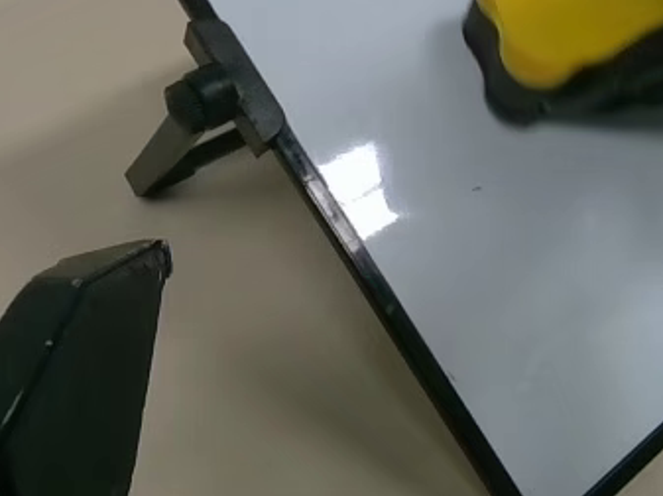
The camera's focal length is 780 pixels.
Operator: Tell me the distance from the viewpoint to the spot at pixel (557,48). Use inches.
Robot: About 6.7 inches.
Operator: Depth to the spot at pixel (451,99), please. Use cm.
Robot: The camera is 19.1 centimetres from the spot at pixel (451,99).
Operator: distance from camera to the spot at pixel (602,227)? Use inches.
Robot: Around 7.5 inches.
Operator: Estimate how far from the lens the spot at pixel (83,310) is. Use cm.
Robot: The camera is 7.6 centimetres from the spot at pixel (83,310).
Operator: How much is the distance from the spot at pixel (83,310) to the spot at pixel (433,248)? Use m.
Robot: Close to 0.113 metres.
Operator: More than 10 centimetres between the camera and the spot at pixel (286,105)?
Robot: yes
